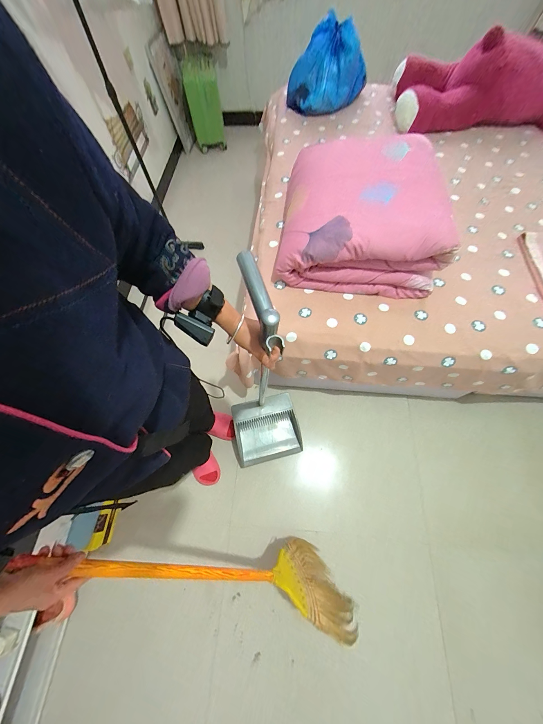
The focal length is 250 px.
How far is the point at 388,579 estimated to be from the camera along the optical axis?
3.035 feet

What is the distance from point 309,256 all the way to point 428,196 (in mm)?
390

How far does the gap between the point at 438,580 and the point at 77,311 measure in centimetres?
130.1

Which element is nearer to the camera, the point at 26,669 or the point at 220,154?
the point at 26,669

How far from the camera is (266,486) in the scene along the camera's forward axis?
1.105 metres

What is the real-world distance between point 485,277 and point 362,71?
907 millimetres

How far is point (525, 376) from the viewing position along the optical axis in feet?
2.733

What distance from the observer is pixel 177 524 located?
992 mm

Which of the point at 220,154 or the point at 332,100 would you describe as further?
the point at 220,154

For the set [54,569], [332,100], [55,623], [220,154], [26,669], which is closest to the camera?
[54,569]

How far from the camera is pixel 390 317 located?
2.744 ft

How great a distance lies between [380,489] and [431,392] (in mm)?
490

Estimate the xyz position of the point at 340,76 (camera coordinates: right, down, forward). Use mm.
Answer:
(288, -1184, 1050)

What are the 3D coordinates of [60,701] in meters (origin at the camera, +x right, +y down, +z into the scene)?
(-0.739, 1.187, 0.885)

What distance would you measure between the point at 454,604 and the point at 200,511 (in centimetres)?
94.2

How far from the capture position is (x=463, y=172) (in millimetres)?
1128

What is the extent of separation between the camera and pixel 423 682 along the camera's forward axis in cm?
77.3

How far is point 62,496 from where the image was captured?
22.3 cm

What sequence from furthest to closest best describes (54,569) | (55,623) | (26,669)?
1. (55,623)
2. (26,669)
3. (54,569)

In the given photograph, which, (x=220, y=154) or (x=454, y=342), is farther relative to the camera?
(x=220, y=154)

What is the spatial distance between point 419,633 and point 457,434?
714 millimetres

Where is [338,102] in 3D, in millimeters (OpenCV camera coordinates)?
(303, -1178, 1147)

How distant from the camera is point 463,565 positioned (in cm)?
90.6
